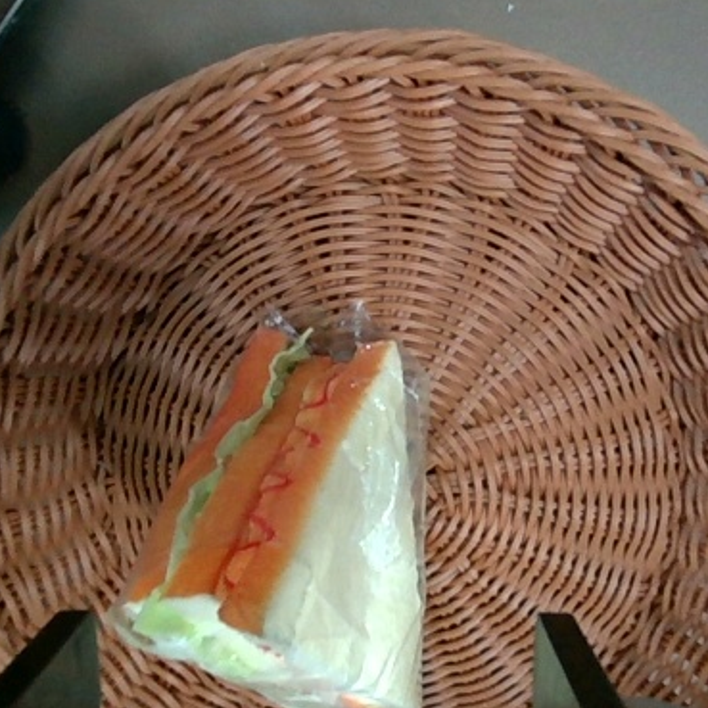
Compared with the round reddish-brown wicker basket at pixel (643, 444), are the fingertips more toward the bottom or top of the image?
bottom
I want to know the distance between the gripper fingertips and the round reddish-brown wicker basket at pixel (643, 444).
15 centimeters
